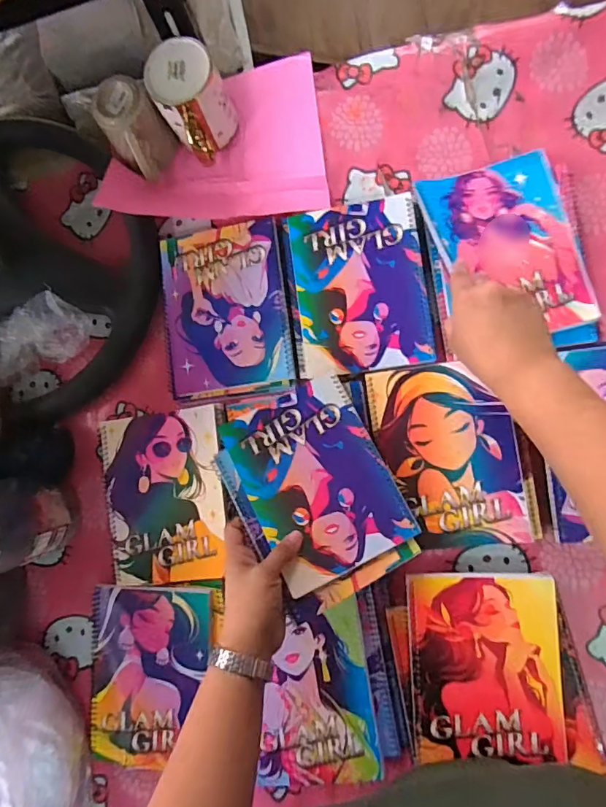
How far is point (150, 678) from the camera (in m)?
0.541
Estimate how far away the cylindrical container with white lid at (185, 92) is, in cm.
56.0
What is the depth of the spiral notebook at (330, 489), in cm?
50.7
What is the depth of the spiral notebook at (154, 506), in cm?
56.1
